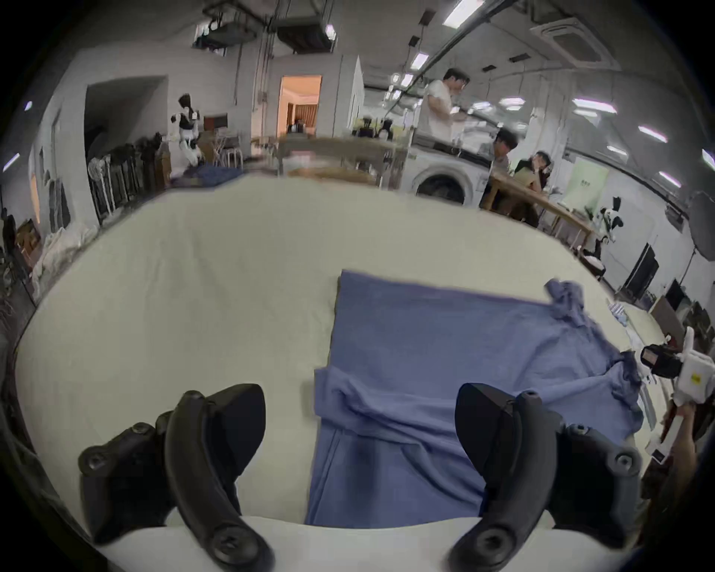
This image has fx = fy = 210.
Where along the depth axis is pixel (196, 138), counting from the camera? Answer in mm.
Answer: around 2093 millimeters
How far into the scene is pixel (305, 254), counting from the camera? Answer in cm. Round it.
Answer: around 35 centimeters
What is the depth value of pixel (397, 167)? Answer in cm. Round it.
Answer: around 124 centimeters
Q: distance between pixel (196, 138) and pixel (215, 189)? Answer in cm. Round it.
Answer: around 314 centimeters
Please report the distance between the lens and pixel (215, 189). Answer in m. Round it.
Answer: around 0.59 meters
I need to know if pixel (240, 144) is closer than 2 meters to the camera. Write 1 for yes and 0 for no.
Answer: 0
